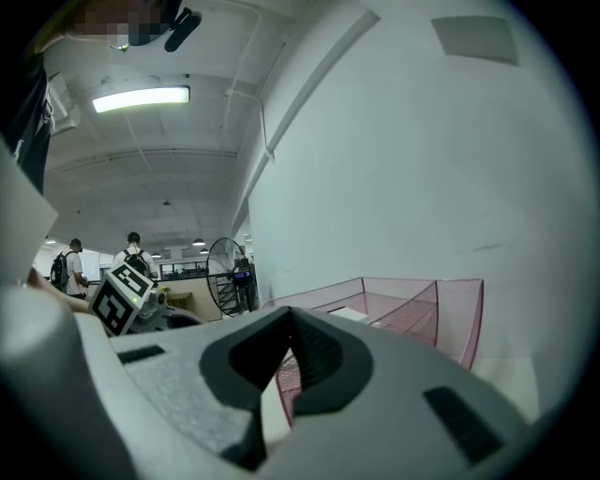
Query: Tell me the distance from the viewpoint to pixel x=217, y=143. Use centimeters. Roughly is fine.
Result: 208 cm.
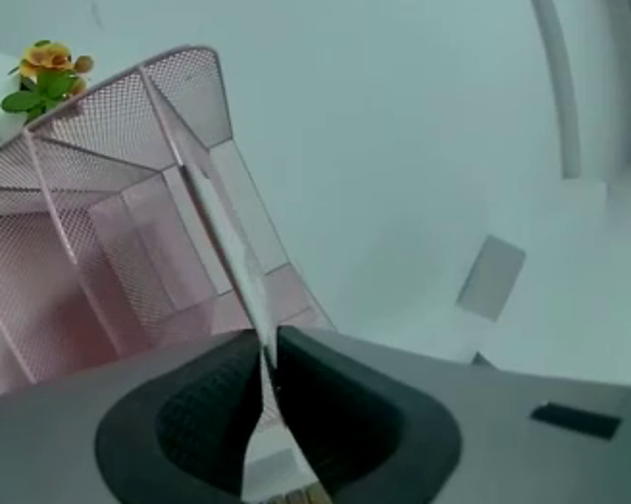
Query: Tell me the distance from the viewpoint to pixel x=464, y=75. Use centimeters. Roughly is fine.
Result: 62 cm.
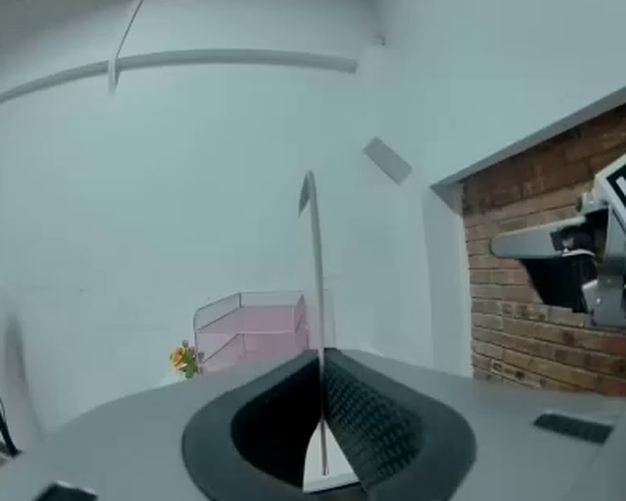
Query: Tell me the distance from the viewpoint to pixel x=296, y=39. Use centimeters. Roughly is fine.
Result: 95 cm.
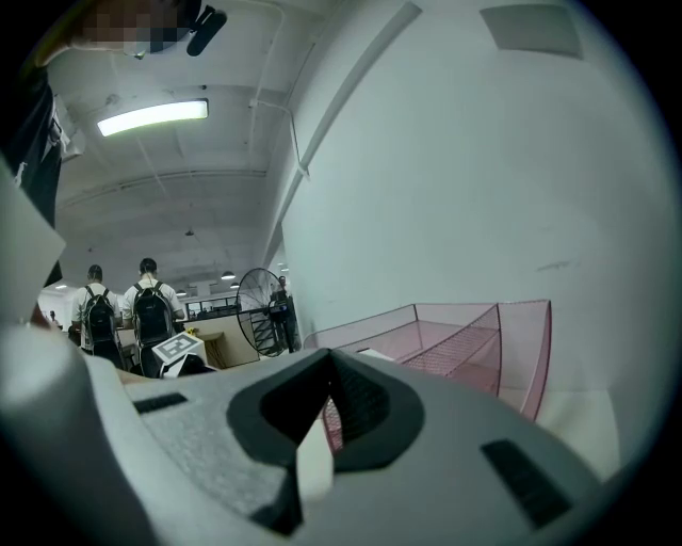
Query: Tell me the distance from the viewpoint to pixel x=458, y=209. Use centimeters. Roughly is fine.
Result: 35 cm.
